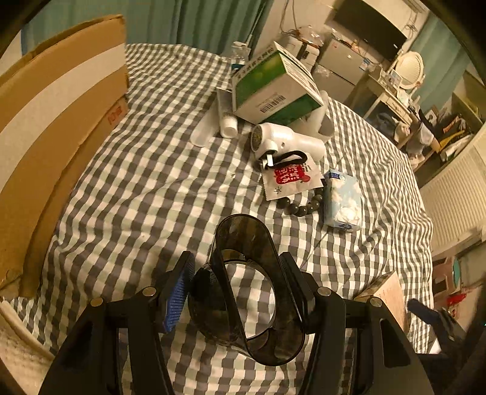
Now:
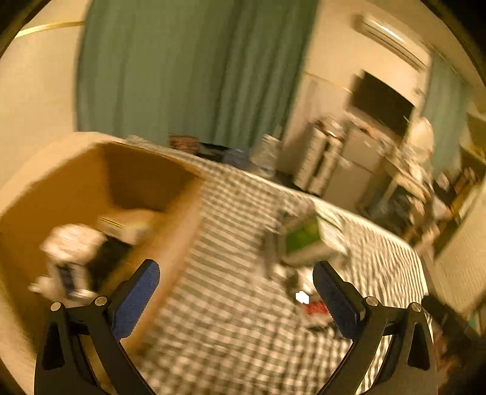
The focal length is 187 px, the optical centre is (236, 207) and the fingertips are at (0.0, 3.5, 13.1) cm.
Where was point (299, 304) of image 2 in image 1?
[264, 170]
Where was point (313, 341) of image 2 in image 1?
[291, 227]
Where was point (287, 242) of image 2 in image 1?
[238, 90]
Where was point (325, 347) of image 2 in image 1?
[310, 240]
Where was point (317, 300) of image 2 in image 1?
[289, 160]
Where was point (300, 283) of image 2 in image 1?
[264, 140]
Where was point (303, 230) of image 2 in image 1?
[259, 68]
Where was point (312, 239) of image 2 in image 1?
[273, 75]
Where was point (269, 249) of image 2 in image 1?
[219, 106]
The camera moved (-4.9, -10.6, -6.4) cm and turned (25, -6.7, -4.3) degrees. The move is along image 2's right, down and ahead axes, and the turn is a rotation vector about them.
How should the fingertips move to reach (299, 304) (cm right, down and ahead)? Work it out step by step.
Match in image 1: (264, 170)
Lens distortion: too large to triangulate
Estimated depth ≈ 26.5 cm
Right of the camera ≈ 10.4 cm
Down from the camera ≈ 15.7 cm
Offset = (right, down, depth) - fingertips = (10.4, 15.7, 26.5) - (0.0, 3.5, 13.1) = (10.4, 12.2, 13.4) cm
Between the fingers? no
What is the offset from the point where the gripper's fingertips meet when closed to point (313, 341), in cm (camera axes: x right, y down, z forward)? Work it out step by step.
Match in image 1: (291, 227)
Lens distortion: too large to triangulate
Estimated depth ≈ 21.5 cm
Right of the camera ≈ 11.9 cm
Down from the camera ≈ 20.4 cm
Offset = (right, down, depth) - fingertips = (11.9, 20.4, 21.5) - (0.0, 3.5, 13.1) = (11.9, 16.9, 8.4) cm
Between the fingers? no
